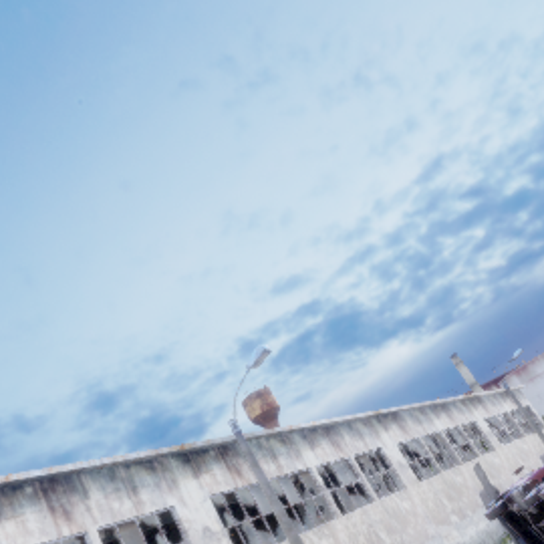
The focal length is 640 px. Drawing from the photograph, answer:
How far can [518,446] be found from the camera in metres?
56.0

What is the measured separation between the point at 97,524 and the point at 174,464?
480 centimetres

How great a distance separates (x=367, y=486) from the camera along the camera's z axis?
32980mm

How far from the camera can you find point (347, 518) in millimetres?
29653

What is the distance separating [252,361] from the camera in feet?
64.9

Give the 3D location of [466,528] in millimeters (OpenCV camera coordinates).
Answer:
(11209, 15460, 38175)

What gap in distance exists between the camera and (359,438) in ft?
118

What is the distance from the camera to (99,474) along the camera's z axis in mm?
20451

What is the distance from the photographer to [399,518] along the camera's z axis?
109 feet

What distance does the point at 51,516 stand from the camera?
1798cm

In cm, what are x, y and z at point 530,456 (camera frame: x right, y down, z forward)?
(2162, 1626, 5657)

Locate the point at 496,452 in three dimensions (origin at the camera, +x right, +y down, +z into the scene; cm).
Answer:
(1694, 1438, 5090)

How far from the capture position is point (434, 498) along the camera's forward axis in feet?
124
